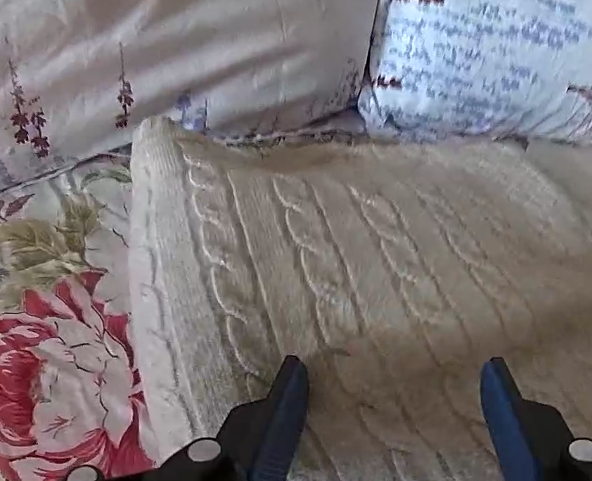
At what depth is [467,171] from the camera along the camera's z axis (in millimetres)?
198

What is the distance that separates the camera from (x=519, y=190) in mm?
193

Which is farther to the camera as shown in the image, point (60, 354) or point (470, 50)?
point (470, 50)

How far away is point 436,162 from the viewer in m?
0.202

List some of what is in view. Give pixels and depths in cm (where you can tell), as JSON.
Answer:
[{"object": "cream cable-knit sweater", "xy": [384, 256]}, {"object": "blue-printed pillow", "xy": [525, 17], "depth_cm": 24.9}, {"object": "floral bedspread", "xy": [12, 368]}]

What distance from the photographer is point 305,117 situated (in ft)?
0.919

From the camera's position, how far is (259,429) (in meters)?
0.086

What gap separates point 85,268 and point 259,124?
0.444 ft

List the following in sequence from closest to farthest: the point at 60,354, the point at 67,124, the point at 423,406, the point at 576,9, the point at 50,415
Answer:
the point at 423,406 → the point at 50,415 → the point at 60,354 → the point at 67,124 → the point at 576,9

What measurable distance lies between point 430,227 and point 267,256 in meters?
0.065

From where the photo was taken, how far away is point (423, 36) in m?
0.259

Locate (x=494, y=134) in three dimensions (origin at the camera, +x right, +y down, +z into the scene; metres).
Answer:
(0.154, -0.087, 0.308)

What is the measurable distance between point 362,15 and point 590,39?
0.610 ft

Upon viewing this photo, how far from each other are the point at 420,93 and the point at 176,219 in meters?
0.202

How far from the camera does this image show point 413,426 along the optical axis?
4.31 inches

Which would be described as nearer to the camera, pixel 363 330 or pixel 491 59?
pixel 363 330

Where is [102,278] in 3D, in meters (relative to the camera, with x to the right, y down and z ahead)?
(-0.096, 0.017, 0.195)

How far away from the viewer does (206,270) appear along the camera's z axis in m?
0.133
